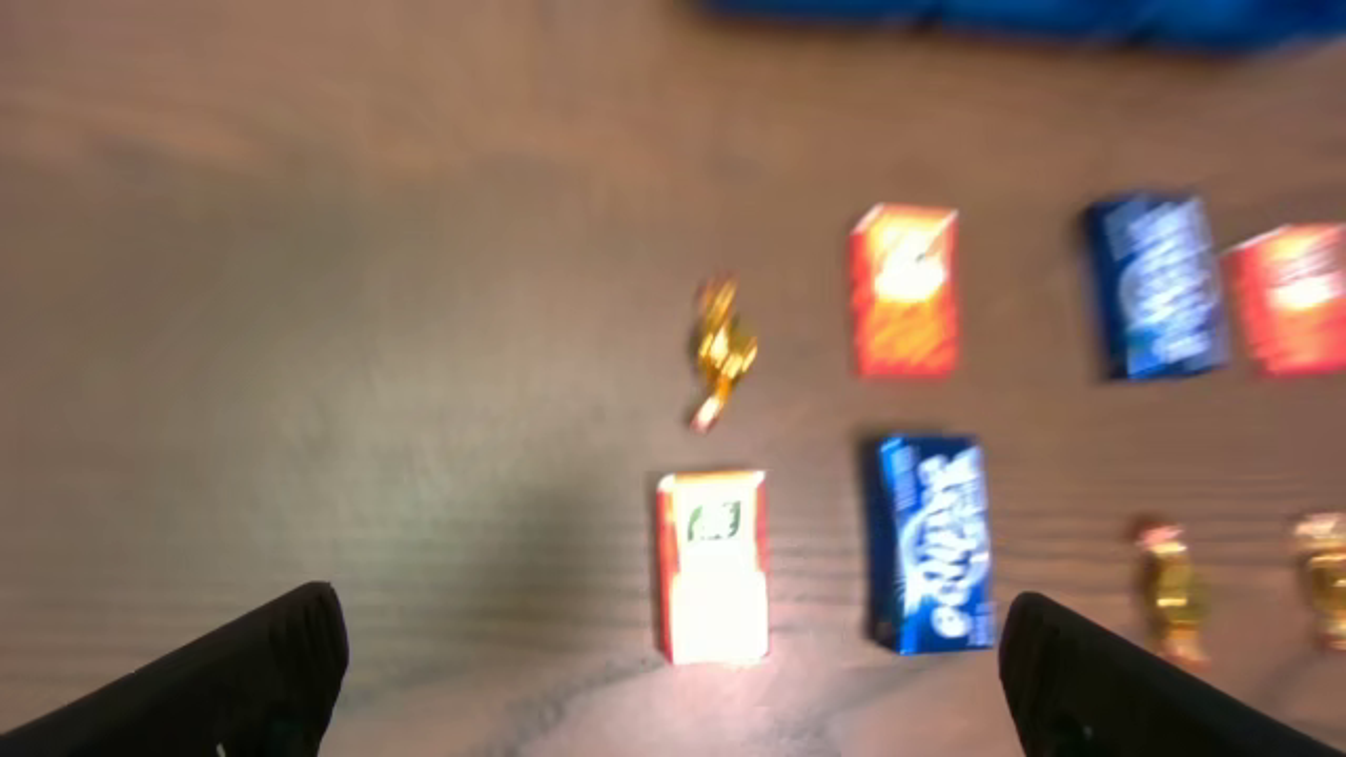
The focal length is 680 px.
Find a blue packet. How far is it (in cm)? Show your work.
Location: (1157, 272)
Opposite edges: (1143, 194), (1171, 377)
Apparent size = √((1171 - 1143)² + (377 - 194)²) = 185 px
True size ≈ 7.8 cm
Depth = focal length · true size / apparent size = 680 · 7.8 / 185 = 28.7 cm
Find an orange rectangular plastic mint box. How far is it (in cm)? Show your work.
Location: (905, 305)
Opposite edges: (904, 207), (904, 375)
Apparent size = 375 - 207 = 168 px
True size ≈ 7.3 cm
Depth = focal length · true size / apparent size = 680 · 7.3 / 168 = 29.5 cm
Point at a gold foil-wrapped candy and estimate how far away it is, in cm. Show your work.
Location: (726, 345)
Opposite edges: (723, 410), (729, 277)
Apparent size = √((729 - 723)² + (410 - 277)²) = 133 px
True size ≈ 5.4 cm
Depth = focal length · true size / apparent size = 680 · 5.4 / 133 = 27.6 cm
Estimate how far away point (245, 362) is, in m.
0.239
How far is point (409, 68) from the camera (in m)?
0.269
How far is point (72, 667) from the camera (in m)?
0.215
